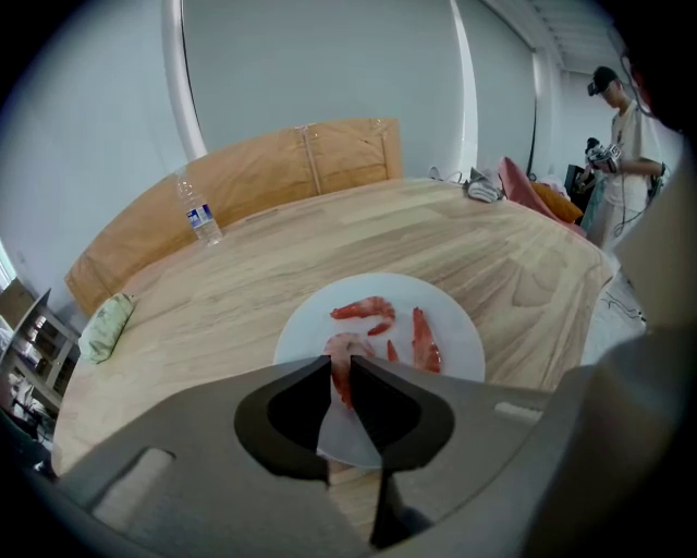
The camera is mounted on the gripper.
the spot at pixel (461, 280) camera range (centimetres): 16.3
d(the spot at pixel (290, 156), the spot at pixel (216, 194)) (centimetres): 31.1
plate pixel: (457, 327)
